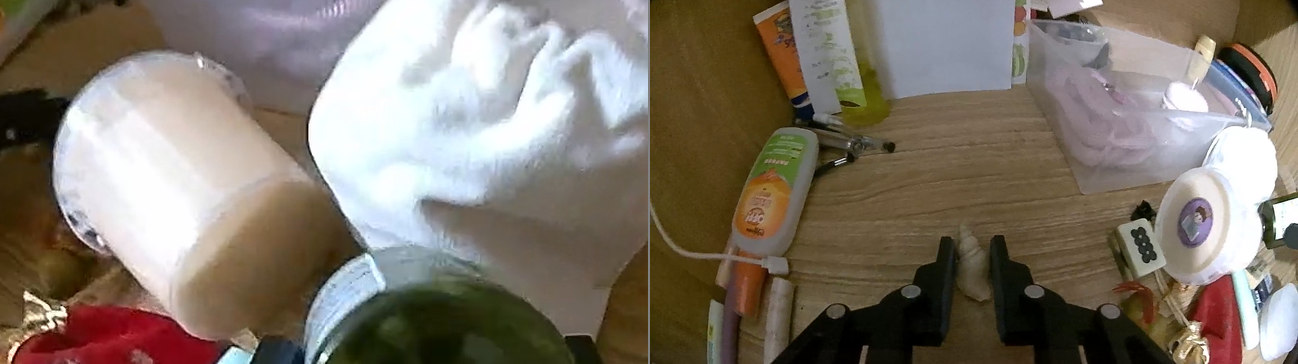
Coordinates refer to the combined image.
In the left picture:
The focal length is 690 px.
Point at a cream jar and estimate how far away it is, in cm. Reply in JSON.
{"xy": [175, 193], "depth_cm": 16.3}
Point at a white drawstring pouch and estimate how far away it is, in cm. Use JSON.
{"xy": [498, 126], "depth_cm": 12.5}
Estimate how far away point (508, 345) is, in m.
0.104
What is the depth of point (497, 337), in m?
0.104
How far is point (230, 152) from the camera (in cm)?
17.1
